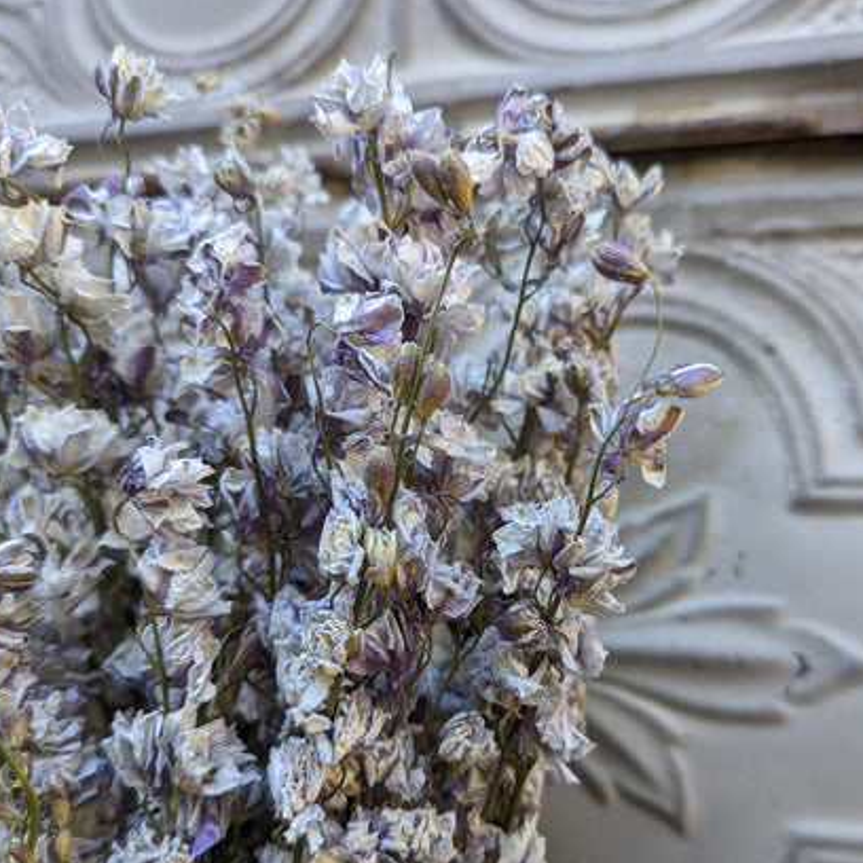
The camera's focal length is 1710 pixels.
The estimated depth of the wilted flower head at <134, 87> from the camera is 60.2 centimetres.
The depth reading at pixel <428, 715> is 58.9 centimetres.
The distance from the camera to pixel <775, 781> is 71.0 centimetres.
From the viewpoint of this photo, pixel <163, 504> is 53.4 centimetres away.
